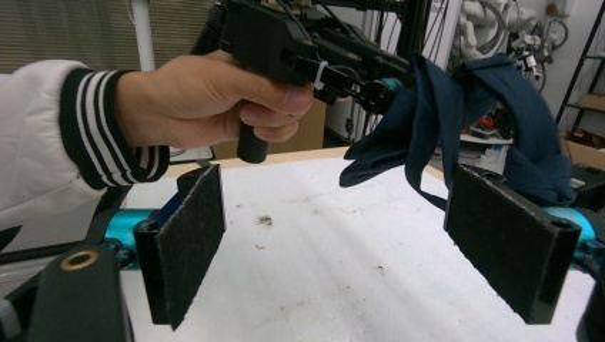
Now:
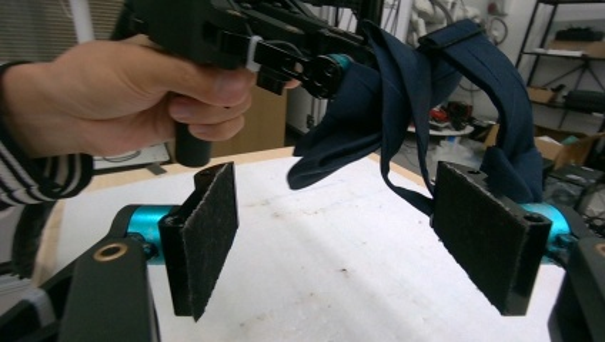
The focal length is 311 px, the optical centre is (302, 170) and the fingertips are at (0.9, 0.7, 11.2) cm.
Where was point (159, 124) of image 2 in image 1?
[227, 125]
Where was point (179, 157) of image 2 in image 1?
[240, 153]
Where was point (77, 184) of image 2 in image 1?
[156, 171]
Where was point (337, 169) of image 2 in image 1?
[381, 173]
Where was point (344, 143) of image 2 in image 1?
[391, 151]
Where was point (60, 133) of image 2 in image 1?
[153, 128]
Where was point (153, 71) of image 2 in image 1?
[235, 83]
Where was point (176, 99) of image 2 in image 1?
[245, 105]
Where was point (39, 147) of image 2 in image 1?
[136, 139]
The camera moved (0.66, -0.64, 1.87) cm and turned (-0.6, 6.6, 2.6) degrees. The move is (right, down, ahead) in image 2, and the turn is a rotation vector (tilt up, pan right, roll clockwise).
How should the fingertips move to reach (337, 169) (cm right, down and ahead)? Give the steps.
Match in image 1: (381, 173)
Lens distortion: small
Corrected for the turn = (381, 173) rotated by (0.6, -6.6, -2.6) degrees = (344, 167)
Disparity in x = 344 - 337 = 7 px, too small to triangulate
Estimated depth ≈ 12.2 cm
Right of the camera = (x - centre x) × depth / focal length = (337 - 302) × 12.2 / 311 = 1.4 cm
Down from the camera = (y - centre y) × depth / focal length = (169 - 170) × 12.2 / 311 = 0.0 cm
From the fingertips = (right, down, depth) - fingertips = (1.4, 0.0, 12.2) - (0.9, 0.7, 11.2) = (0.5, -0.7, 1.0) cm
Between the fingers? maybe
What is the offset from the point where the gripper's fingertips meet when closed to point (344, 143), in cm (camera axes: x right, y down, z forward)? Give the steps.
Match in image 1: (391, 151)
Lens distortion: too large to triangulate
Estimated depth ≈ 11.5 cm
Right of the camera = (x - centre x) × depth / focal length = (344 - 302) × 11.5 / 311 = 1.6 cm
Down from the camera = (y - centre y) × depth / focal length = (143 - 170) × 11.5 / 311 = -1.0 cm
From the fingertips = (right, down, depth) - fingertips = (1.6, -1.0, 11.5) - (0.9, 0.7, 11.2) = (0.7, -1.7, 0.3) cm
Between the fingers? maybe
